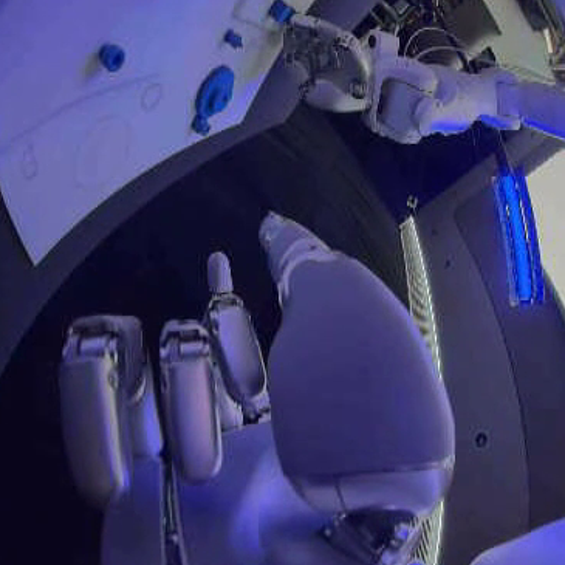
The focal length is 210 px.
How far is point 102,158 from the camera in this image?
13.6 cm

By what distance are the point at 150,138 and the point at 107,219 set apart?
0.10 meters

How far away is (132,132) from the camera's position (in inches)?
5.96

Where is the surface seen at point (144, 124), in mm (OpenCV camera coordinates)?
(-135, -129, 160)

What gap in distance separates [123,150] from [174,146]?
9.1cm

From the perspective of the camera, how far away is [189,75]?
16.6 centimetres

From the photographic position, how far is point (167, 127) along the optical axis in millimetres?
198

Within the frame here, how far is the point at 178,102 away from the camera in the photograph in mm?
184

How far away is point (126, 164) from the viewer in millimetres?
172

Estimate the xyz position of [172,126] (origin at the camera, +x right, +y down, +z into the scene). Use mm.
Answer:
(-129, -151, 204)

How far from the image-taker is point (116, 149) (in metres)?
0.15

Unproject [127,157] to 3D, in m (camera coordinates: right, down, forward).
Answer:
(-0.158, -0.107, 0.167)

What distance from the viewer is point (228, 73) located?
20.4 centimetres

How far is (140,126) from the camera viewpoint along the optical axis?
6.14 inches
